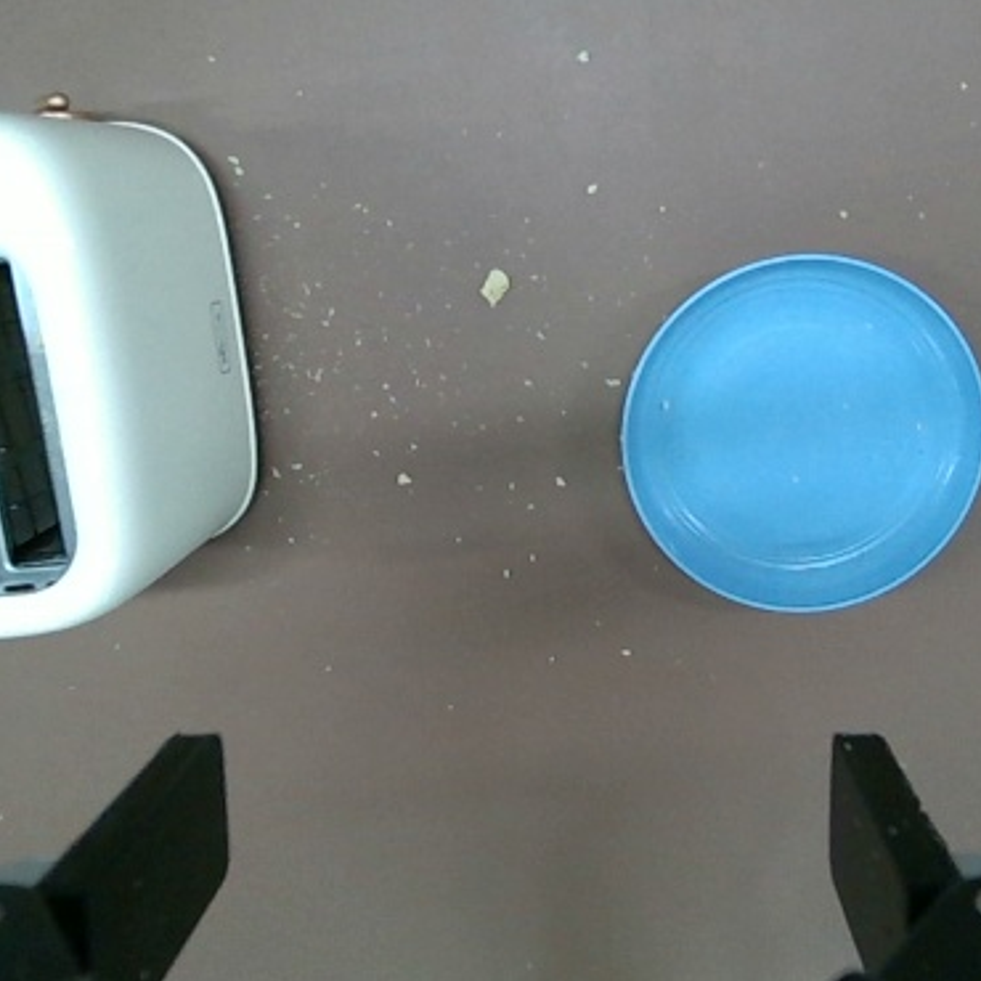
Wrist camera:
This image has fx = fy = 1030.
Operator: If the hand keeps moving straight where it points, how far until the fingertips are level with the toaster near <136, 359>?
Robot: around 28 centimetres
Operator: By how much, and which way, is the toaster near <136, 359> off to the side of the gripper?
Robot: left by 19 centimetres
Operator: Is moving up or moving down in the wrist cam view what aims the gripper at the toaster near <136, 359>?
Robot: up
